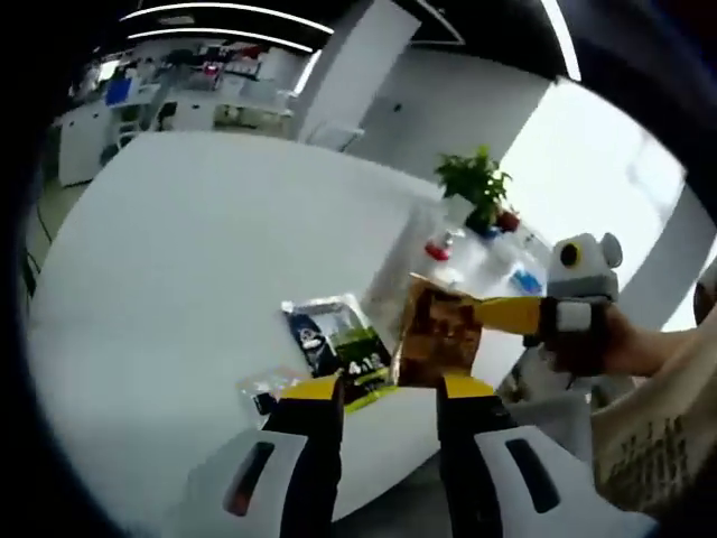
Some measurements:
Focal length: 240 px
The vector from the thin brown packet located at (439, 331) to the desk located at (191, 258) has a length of 34 cm.
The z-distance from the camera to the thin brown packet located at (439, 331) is 13 cm.
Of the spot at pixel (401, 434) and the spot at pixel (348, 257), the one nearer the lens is the spot at pixel (401, 434).
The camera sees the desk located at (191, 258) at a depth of 26 cm.
